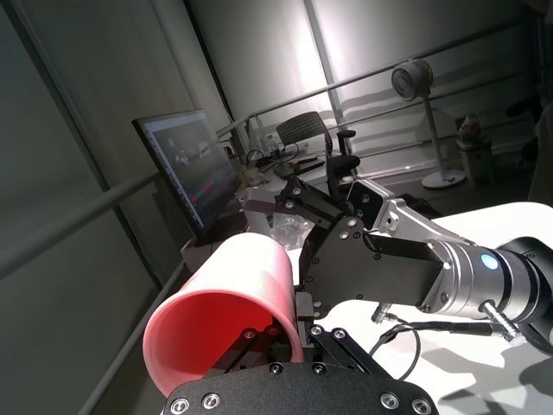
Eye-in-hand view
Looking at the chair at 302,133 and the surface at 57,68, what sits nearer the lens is the surface at 57,68.
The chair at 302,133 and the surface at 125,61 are 1.56 m apart.
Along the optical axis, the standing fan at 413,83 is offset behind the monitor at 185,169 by 1.38 m.
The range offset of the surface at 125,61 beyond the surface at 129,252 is 0.40 m.
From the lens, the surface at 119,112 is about 1.51 m away.
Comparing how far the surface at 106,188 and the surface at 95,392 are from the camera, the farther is the surface at 106,188.
